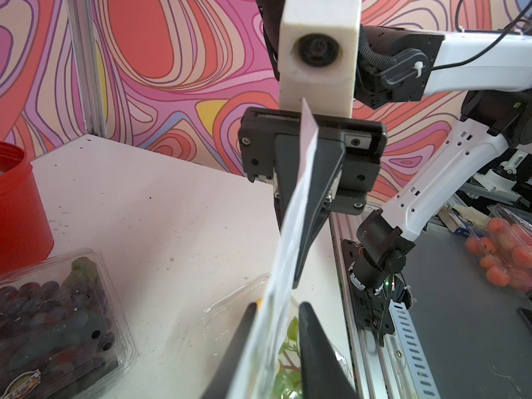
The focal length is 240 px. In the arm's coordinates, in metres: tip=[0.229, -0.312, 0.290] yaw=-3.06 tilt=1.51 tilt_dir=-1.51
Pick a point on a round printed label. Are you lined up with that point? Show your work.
Round printed label: pixel (22, 382)
Going straight down, the gripper lands at: (279, 316)
Gap right in the image ≈ -0.182 m
Gap up in the image ≈ 0.044 m, after correcting for the viewing angle (in raw pixels, the point is below the landing spot)
Image right, in the arm's axes = (cos(yaw), sin(yaw)) = (cos(-3.06), sin(-3.06)) = (-0.997, -0.082)
Image up, in the arm's axes = (-sin(yaw), cos(yaw)) = (0.082, -0.997)
Move = gap right × image right + gap up × image up = -0.182 × (-0.997, -0.082) + 0.044 × (0.082, -0.997) = (0.185, -0.029) m
Target = tip + move = (0.229, -0.312) + (0.185, -0.029) = (0.414, -0.341) m
Distance to move = √(0.185² + (-0.029)²) = 0.187 m
Lined up (within 0.02 m)? 0.187 ≥ 0.02, so no
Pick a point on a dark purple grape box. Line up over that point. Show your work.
Dark purple grape box: pixel (40, 323)
Going straight down, the gripper lands at: (279, 316)
Gap right in the image ≈ -0.207 m
Gap up in the image ≈ 0.093 m, after correcting for the viewing angle (in raw pixels, the point is below the landing spot)
Image right, in the arm's axes = (cos(yaw), sin(yaw)) = (cos(-3.06), sin(-3.06)) = (-0.997, -0.082)
Image up, in the arm's axes = (-sin(yaw), cos(yaw)) = (0.082, -0.997)
Move = gap right × image right + gap up × image up = -0.207 × (-0.997, -0.082) + 0.093 × (0.082, -0.997) = (0.214, -0.076) m
Target = tip + move = (0.229, -0.312) + (0.214, -0.076) = (0.443, -0.388) m
Distance to move = √(0.214² + (-0.076)²) = 0.227 m
Lined up to begin with (within 0.02 m)? 0.227 ≥ 0.02, so no
